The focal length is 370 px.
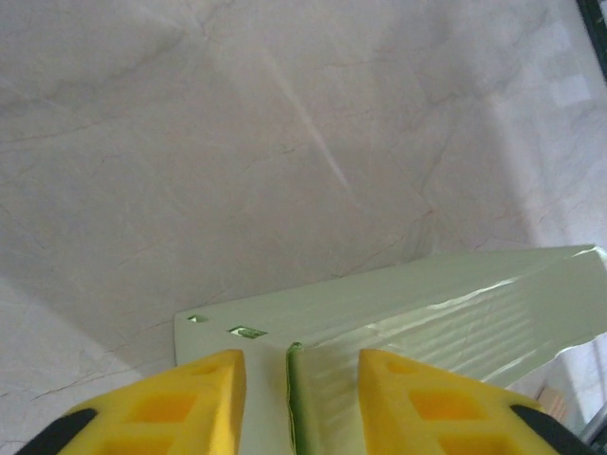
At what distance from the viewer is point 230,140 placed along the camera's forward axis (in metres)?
0.187

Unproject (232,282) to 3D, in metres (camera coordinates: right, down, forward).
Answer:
(-0.032, 0.027, 0.186)

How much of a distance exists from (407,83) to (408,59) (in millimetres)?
18

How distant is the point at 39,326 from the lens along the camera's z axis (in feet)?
0.463

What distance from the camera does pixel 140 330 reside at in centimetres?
16.1

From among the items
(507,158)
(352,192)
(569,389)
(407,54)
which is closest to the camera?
(352,192)

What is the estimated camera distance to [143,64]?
0.540 feet

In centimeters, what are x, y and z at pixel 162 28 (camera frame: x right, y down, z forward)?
(-6.2, -9.2, 17.0)

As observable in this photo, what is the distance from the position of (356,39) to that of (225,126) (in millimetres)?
114

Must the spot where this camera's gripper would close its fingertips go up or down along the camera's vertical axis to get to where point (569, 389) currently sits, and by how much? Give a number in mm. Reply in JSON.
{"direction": "down", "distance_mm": 137}

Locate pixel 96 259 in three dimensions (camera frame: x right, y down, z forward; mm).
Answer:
(-83, 13, 152)

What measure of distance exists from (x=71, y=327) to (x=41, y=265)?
27 mm

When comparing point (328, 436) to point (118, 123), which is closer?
point (328, 436)

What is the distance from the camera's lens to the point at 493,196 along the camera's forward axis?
0.321 metres

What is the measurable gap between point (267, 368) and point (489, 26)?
0.362 m

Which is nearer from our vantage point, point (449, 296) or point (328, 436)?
point (328, 436)

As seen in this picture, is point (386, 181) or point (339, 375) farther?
point (386, 181)

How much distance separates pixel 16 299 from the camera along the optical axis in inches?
5.41

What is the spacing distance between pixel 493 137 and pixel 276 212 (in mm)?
232

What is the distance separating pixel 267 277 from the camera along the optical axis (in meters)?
0.197

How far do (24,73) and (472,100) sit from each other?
1.000 ft

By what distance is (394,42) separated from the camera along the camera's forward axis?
0.256 metres

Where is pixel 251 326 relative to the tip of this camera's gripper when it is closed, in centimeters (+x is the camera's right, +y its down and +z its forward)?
(-1.6, -0.2, 3.3)

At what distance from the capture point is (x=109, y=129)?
156 millimetres

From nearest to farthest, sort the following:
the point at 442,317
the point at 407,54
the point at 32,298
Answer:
the point at 442,317 → the point at 32,298 → the point at 407,54

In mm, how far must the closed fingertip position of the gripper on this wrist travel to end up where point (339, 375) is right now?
10

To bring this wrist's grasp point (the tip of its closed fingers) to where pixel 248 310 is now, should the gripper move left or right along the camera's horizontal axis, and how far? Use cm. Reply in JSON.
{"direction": "left", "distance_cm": 2.1}
